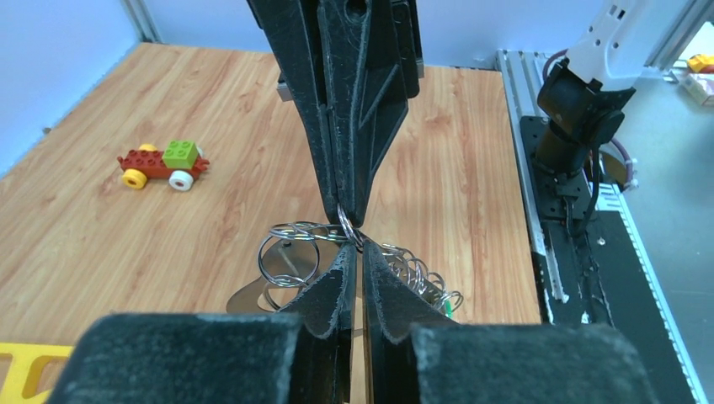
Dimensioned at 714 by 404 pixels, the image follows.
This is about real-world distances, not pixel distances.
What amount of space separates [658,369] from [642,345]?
23 mm

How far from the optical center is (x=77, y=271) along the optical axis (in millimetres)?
411

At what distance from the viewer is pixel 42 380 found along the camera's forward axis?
0.34 metres

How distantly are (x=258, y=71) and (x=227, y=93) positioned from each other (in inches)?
3.04

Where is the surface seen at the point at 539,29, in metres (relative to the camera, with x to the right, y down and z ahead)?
(0.330, -0.330, 0.677)

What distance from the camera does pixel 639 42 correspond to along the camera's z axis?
1.157 feet

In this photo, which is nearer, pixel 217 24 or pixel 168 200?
pixel 168 200

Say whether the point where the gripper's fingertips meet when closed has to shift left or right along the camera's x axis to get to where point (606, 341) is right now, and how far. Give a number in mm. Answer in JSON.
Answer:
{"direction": "right", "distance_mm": 24}

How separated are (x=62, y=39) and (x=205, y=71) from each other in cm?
21.6

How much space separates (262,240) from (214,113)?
27.0 cm

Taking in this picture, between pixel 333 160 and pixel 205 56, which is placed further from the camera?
pixel 205 56

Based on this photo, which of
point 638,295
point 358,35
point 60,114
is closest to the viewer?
point 358,35

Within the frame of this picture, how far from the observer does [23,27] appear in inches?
20.78

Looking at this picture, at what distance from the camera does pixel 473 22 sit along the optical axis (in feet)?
2.24

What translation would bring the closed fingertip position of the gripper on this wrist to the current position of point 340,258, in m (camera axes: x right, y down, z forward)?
(-0.006, 0.000, -0.028)

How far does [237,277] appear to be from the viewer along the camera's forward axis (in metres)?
0.41

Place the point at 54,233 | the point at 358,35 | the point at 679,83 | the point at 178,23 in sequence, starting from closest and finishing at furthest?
the point at 358,35
the point at 54,233
the point at 679,83
the point at 178,23

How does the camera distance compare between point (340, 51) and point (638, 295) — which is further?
point (638, 295)

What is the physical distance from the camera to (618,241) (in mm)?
435

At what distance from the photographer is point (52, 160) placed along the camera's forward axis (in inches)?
20.43

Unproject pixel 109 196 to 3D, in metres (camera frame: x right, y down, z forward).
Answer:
(-0.336, -0.012, 0.478)

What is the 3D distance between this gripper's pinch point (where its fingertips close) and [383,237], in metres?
0.29

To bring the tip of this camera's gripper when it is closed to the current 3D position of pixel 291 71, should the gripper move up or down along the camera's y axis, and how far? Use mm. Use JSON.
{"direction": "up", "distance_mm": 69}

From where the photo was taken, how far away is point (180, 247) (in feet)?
1.42

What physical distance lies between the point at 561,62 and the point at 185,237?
48.7cm

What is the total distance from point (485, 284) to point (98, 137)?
1.943 ft

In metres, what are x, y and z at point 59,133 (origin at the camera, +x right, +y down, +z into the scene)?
(-0.469, -0.111, 0.555)
